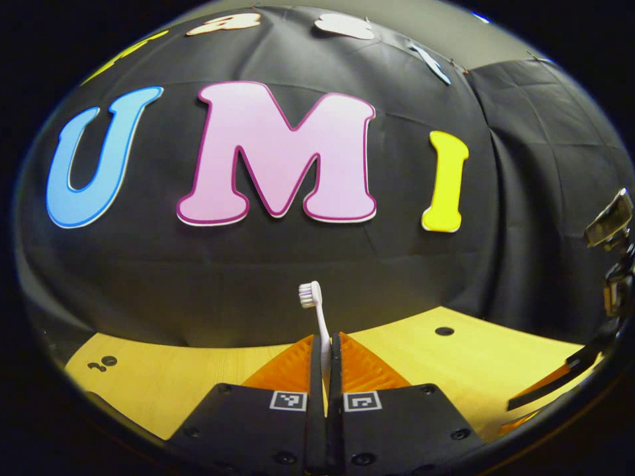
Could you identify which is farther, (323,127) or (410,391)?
(323,127)

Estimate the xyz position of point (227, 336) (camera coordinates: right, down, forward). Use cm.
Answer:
(-19.1, 22.9, 36.8)

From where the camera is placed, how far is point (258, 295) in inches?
14.70

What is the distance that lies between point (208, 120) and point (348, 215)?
13.12 inches

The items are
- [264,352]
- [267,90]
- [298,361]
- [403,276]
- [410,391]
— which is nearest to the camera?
[410,391]

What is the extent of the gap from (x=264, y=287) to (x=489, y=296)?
2.735 ft

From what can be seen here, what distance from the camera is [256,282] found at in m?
0.37

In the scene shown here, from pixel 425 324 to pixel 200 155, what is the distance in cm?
67.3

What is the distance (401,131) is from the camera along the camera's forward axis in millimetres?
420

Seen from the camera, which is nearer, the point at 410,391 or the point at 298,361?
the point at 410,391

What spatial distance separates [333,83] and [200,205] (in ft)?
1.28

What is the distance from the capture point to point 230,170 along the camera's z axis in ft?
1.03

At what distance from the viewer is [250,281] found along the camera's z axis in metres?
0.36

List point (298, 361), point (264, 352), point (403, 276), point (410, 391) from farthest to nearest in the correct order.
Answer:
point (403, 276) → point (264, 352) → point (298, 361) → point (410, 391)

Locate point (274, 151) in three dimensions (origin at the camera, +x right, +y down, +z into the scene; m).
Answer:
(-0.075, -0.169, 0.334)

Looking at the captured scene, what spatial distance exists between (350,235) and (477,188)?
532mm

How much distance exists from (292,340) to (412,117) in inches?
26.98

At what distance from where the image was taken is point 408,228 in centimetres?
46.6

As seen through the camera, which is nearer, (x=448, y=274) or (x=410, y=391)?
(x=410, y=391)

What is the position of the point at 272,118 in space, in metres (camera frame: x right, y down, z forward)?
(-0.083, -0.244, 0.317)

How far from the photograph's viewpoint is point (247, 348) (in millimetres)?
392

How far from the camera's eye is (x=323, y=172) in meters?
0.37

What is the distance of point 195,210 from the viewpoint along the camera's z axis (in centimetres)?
30.5
